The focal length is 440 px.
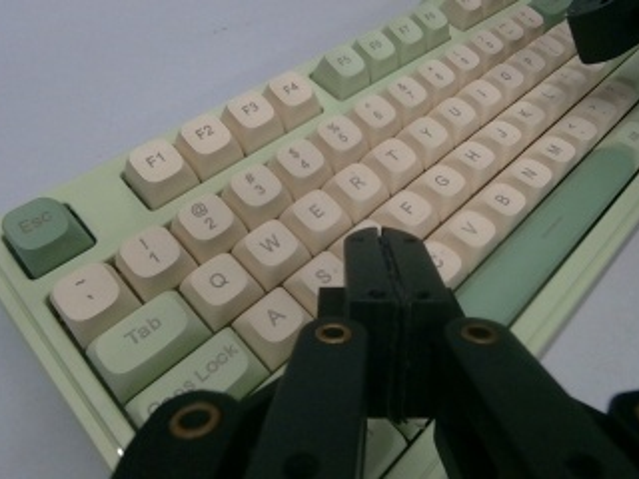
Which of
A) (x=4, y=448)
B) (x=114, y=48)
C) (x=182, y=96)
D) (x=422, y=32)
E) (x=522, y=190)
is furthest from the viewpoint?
(x=114, y=48)

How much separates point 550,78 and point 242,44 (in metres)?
0.16

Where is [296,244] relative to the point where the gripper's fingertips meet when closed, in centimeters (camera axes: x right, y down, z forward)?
(-2.0, -0.6, 2.0)

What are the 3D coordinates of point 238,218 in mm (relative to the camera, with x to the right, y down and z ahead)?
(-26, -7, 140)

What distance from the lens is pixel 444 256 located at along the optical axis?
0.13 metres

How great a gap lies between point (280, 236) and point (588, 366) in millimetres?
114

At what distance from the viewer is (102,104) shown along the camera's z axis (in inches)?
8.35

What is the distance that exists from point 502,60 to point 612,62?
5.6cm

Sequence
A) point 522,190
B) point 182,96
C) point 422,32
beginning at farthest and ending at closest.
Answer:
1. point 182,96
2. point 422,32
3. point 522,190

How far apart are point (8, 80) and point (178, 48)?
0.276 feet

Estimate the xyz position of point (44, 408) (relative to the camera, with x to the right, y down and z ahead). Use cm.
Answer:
(-8.3, 5.1, 13.2)

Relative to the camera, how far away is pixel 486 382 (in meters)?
0.06

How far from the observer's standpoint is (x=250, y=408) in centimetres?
6.2

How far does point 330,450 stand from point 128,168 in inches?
4.75

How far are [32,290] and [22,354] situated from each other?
33 mm

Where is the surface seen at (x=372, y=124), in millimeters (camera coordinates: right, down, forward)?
(20, -43, 160)

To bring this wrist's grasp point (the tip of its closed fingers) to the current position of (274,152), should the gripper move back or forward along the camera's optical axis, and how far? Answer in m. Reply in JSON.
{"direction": "forward", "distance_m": 0.044}

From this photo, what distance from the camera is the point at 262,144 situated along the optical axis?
159 millimetres

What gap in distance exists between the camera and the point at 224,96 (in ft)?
0.72

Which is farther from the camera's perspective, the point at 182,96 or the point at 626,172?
the point at 182,96

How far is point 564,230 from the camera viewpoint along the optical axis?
0.14 metres

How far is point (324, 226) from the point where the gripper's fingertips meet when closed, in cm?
2.9

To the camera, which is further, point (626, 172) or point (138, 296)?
point (626, 172)

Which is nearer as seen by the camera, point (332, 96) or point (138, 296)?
point (138, 296)

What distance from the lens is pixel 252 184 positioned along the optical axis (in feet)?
0.46

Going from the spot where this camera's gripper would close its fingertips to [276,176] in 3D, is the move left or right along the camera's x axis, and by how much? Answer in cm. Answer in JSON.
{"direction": "left", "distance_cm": 2.8}

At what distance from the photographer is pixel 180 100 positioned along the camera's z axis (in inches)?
8.52
